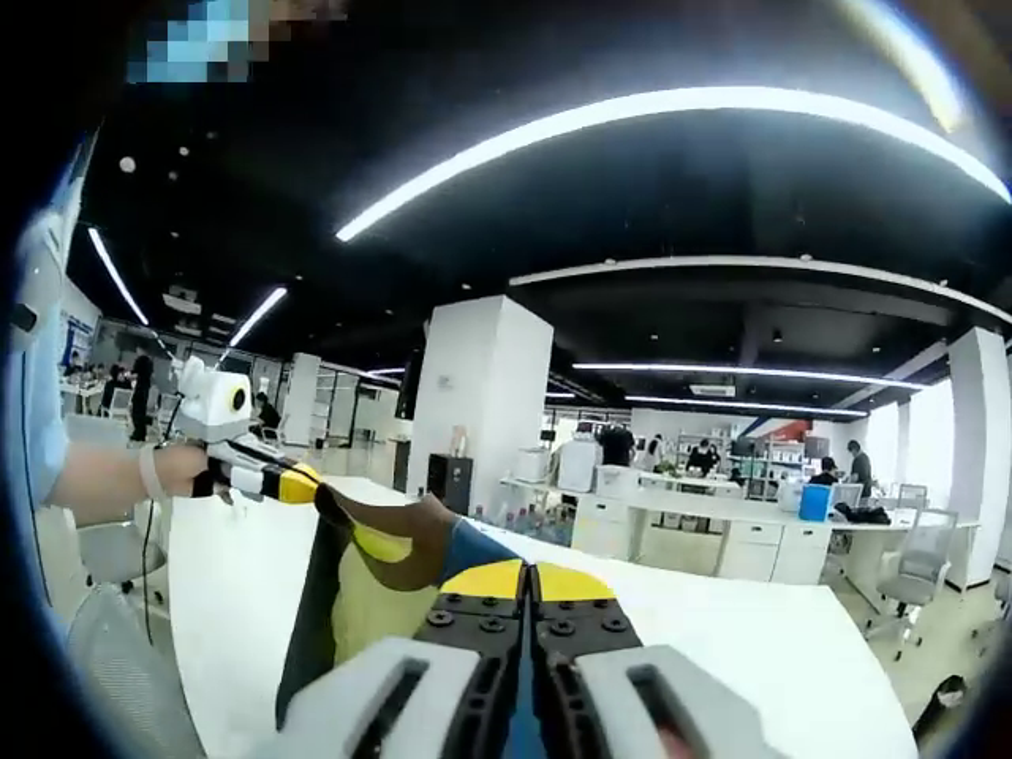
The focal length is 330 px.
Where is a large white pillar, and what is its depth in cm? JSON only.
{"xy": [486, 359], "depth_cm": 312.6}
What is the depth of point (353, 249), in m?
2.61
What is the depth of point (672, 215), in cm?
195.5
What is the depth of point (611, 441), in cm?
372.1
